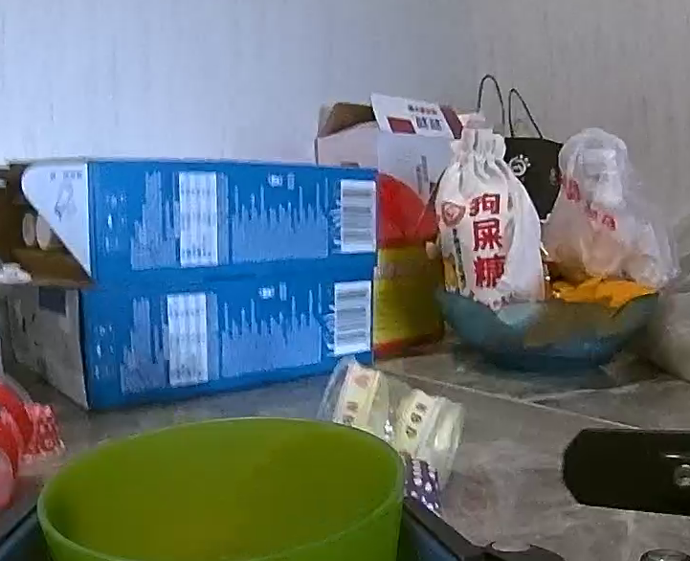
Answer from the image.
[request] Which of these is closer to the viewer: the surface at (201, 49) or the surface at (503, 126)?
[reply] Going with the surface at (201, 49).
[request] Does the surface at (391, 370) or the surface at (208, 527) sit farther from the camera?
[reply] I think the surface at (391, 370).
[request] Would the surface at (494, 97) be more than 2 metres from the camera in this shot?
[reply] No.
[request] The surface at (51, 289) is how far from the camera?
[reply] Looks like 0.570 metres.
[request] From the surface at (201, 49), how far is the surface at (208, 527)?
[reply] Approximately 0.820 metres.
[request] Find the depth of the surface at (401, 76).
[reply] Close to 1.132 metres.
[request] Measure the straight-line distance from the surface at (401, 76) to the surface at (494, 97).
[reply] About 0.168 metres apart.
